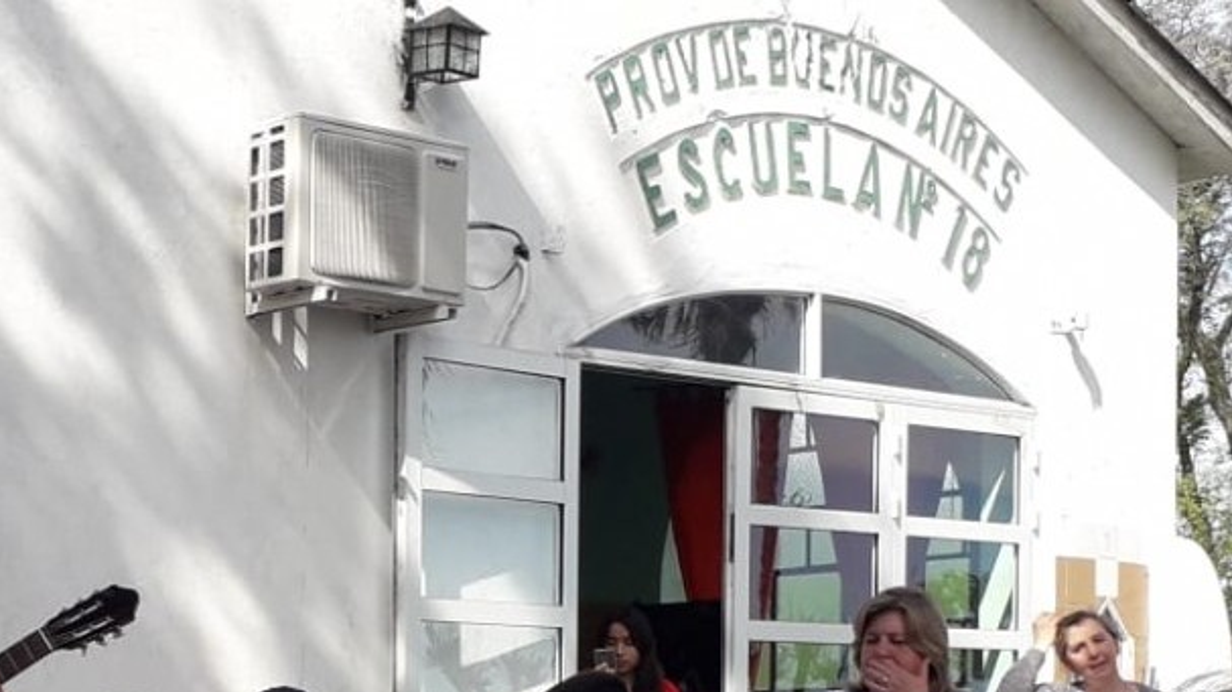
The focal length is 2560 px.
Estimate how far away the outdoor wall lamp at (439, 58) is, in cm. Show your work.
Edges: (416, 15), (415, 107)
Physical span: about 31.5 cm
Span in the image = sqrt((416 - 415)^2 + (107 - 15)^2) = 92 px
Depth = focal length * physical span / span in the image = 2560 * 31.5 / 92 = 876.5 cm
